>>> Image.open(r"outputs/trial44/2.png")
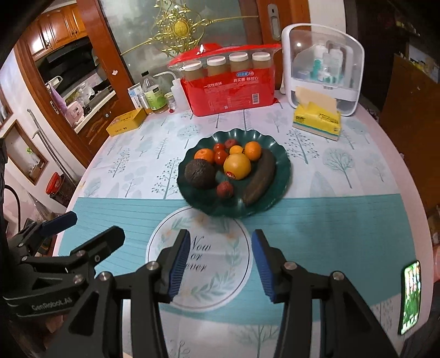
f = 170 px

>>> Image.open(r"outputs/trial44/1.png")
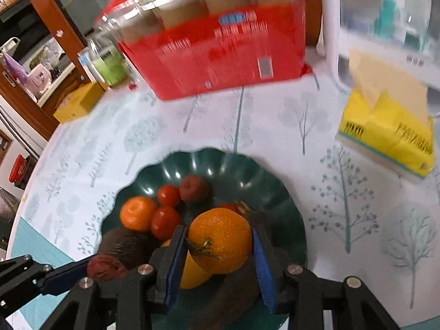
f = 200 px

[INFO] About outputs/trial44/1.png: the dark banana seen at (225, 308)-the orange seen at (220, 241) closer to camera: the orange
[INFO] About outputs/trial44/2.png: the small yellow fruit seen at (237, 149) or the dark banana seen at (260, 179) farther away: the small yellow fruit
